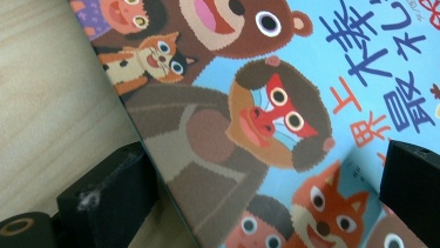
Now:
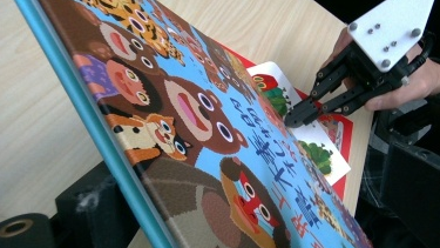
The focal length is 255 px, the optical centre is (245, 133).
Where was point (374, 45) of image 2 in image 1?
out of view
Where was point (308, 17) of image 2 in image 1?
out of view
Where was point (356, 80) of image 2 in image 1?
out of view
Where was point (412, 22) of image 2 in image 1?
out of view
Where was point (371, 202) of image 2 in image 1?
out of view
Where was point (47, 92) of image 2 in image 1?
out of view
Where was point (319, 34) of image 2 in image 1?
out of view
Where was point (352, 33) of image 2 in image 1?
out of view
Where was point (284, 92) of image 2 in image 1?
out of view
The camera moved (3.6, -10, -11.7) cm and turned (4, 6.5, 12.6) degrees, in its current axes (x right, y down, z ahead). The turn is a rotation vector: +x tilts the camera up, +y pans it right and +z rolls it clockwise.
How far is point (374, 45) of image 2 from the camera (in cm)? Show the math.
Same point in image 1: out of view, so can't triangulate
Estimated depth ≈ 22.0 cm
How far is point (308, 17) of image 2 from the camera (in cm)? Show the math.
Same point in image 1: out of view, so can't triangulate
Estimated depth ≈ 47.1 cm
